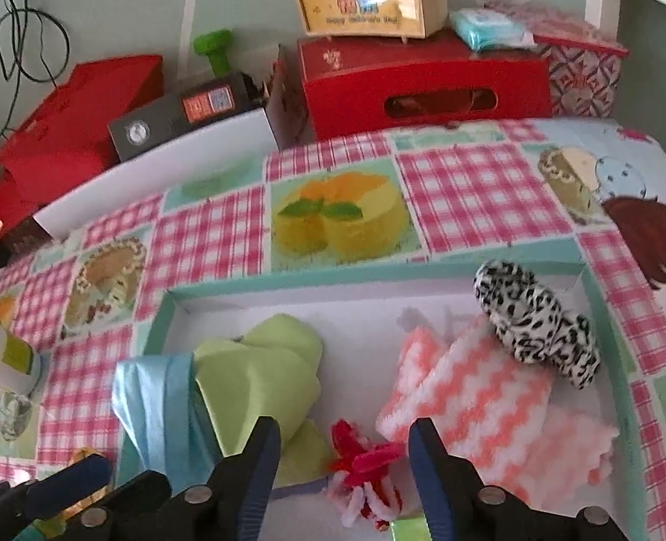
Find the real distance, not the image one, between the pink zigzag cloth at column 482, row 404 and the red-and-pink plush toy at column 363, row 475. Use m. The distance is about 0.064 meters.
I want to know how far the green cloth at column 264, row 375 is from the camera. Use m. Depth: 0.172 meters.
Which of the spot at column 377, row 231 and the teal tray at column 623, row 387 is at the front, depth-wise? The teal tray at column 623, row 387, I think.
